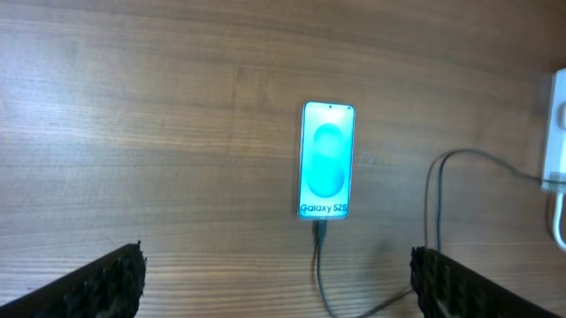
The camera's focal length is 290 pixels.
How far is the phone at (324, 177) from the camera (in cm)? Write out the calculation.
True size ≈ 14.7 cm
Endpoints: (322, 219), (329, 103)
Size in the image = sqrt((329 - 322)^2 + (219 - 103)^2) = 116 px
Distance = focal length * true size / size in the image = 290 * 14.7 / 116 = 36.8 cm
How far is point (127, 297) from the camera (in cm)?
8.6
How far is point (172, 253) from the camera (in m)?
0.327
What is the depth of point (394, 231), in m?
0.409
